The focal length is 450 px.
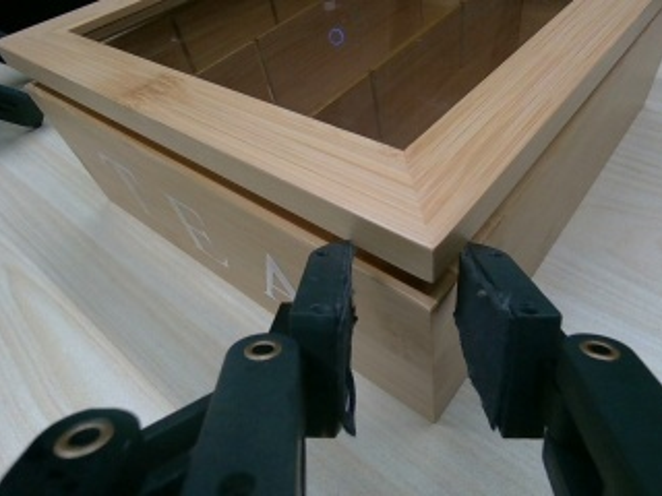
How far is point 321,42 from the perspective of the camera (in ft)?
0.81

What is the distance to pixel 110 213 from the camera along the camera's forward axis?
0.27 meters

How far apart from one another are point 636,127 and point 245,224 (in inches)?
8.99

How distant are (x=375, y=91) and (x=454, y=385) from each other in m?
0.12

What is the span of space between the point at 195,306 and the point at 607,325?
0.581 feet

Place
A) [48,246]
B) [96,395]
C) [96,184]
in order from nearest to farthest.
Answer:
[96,395]
[48,246]
[96,184]

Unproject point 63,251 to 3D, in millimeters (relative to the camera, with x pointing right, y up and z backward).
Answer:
(-146, -2, -258)

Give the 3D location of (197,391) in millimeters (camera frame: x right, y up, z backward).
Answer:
(-53, -58, -185)

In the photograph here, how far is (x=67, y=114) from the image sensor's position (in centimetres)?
20.9

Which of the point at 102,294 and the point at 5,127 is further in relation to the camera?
the point at 5,127

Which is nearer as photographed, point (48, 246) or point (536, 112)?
point (536, 112)

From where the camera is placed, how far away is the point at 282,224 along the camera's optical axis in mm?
118

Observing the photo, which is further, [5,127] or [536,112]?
[5,127]

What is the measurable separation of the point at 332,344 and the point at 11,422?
18.7 centimetres

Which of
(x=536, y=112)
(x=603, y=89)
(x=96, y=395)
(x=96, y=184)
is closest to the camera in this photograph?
(x=536, y=112)

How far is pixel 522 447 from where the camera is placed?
14.6 cm

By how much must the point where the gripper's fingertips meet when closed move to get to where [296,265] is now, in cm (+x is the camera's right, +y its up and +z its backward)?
(-2.8, 0.1, -2.2)

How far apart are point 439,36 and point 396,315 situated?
0.15m

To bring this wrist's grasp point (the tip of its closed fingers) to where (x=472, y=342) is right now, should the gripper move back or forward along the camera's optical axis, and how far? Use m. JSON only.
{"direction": "back", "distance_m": 0.029}

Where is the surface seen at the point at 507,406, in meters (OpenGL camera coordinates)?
(0.029, -0.026, -0.072)

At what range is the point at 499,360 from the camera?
70 mm

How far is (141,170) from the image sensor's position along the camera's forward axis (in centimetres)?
18.9

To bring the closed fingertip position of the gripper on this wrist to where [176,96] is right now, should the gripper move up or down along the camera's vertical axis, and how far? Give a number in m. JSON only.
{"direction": "up", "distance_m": 0.055}

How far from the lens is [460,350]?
0.14 m

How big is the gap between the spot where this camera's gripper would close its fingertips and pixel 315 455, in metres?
0.09

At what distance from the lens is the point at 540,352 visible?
0.222 ft

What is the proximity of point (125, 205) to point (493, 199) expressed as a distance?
0.23 m
